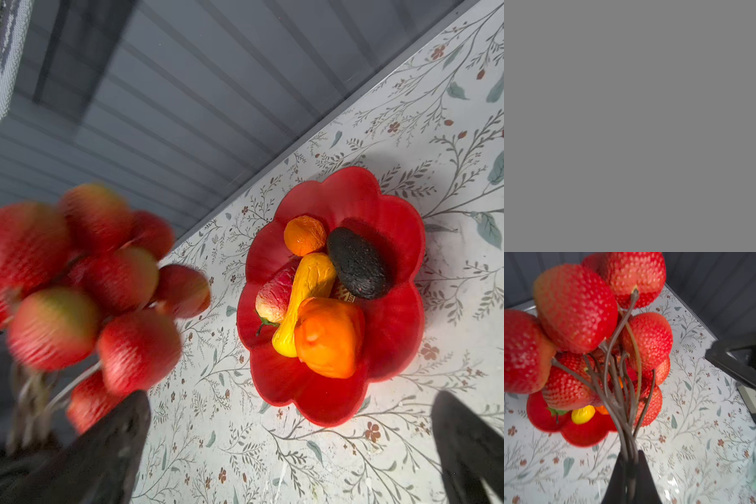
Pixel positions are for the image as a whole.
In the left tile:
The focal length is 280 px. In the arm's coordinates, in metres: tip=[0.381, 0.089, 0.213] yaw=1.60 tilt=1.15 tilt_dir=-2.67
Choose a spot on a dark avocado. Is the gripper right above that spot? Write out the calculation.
Dark avocado: pixel (359, 264)
Where the gripper would land: (462, 408)
Gap right in the picture ≈ -0.046 m
Gap up in the picture ≈ 0.115 m
Picture right, in the arm's axes = (cos(yaw), sin(yaw)) = (cos(1.60), sin(1.60)) = (-0.029, 1.000)
Picture up, in the arm's axes = (-sin(yaw), cos(yaw)) = (-1.000, -0.029)
Move = gap right × picture right + gap up × picture up = -0.046 × (-0.029, 1.000) + 0.115 × (-1.000, -0.029) = (-0.114, -0.049) m
Goal = tip + move = (0.381, 0.089) + (-0.114, -0.049) = (0.267, 0.040) m
Length of the move = √((-0.114)² + (-0.049)²) = 0.124 m
Lined up (within 0.02 m)? 0.124 ≥ 0.02, so no
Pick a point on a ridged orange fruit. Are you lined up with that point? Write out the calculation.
Ridged orange fruit: pixel (328, 336)
Where the gripper would land: (462, 408)
Gap right in the picture ≈ -0.077 m
Gap up in the picture ≈ 0.053 m
Picture right, in the arm's axes = (cos(yaw), sin(yaw)) = (cos(1.60), sin(1.60)) = (-0.029, 1.000)
Picture up, in the arm's axes = (-sin(yaw), cos(yaw)) = (-1.000, -0.029)
Move = gap right × picture right + gap up × picture up = -0.077 × (-0.029, 1.000) + 0.053 × (-1.000, -0.029) = (-0.051, -0.079) m
Goal = tip + move = (0.381, 0.089) + (-0.051, -0.079) = (0.330, 0.010) m
Length of the move = √((-0.051)² + (-0.079)²) = 0.094 m
Lined up (within 0.02 m)? 0.094 ≥ 0.02, so no
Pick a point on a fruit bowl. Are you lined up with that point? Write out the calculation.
Fruit bowl: pixel (396, 341)
Where the gripper would land: (462, 408)
Gap right in the picture ≈ -0.036 m
Gap up in the picture ≈ 0.051 m
Picture right, in the arm's axes = (cos(yaw), sin(yaw)) = (cos(1.60), sin(1.60)) = (-0.029, 1.000)
Picture up, in the arm's axes = (-sin(yaw), cos(yaw)) = (-1.000, -0.029)
Move = gap right × picture right + gap up × picture up = -0.036 × (-0.029, 1.000) + 0.051 × (-1.000, -0.029) = (-0.050, -0.037) m
Goal = tip + move = (0.381, 0.089) + (-0.050, -0.037) = (0.331, 0.052) m
Length of the move = √((-0.050)² + (-0.037)²) = 0.062 m
Lined up (within 0.02 m)? 0.062 ≥ 0.02, so no
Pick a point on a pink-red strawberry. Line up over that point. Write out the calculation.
Pink-red strawberry: pixel (273, 296)
Where the gripper would land: (462, 408)
Gap right in the picture ≈ -0.162 m
Gap up in the picture ≈ 0.112 m
Picture right, in the arm's axes = (cos(yaw), sin(yaw)) = (cos(1.60), sin(1.60)) = (-0.029, 1.000)
Picture up, in the arm's axes = (-sin(yaw), cos(yaw)) = (-1.000, -0.029)
Move = gap right × picture right + gap up × picture up = -0.162 × (-0.029, 1.000) + 0.112 × (-1.000, -0.029) = (-0.107, -0.165) m
Goal = tip + move = (0.381, 0.089) + (-0.107, -0.165) = (0.274, -0.076) m
Length of the move = √((-0.107)² + (-0.165)²) = 0.197 m
Lined up before the move (within 0.02 m)? 0.197 ≥ 0.02, so no
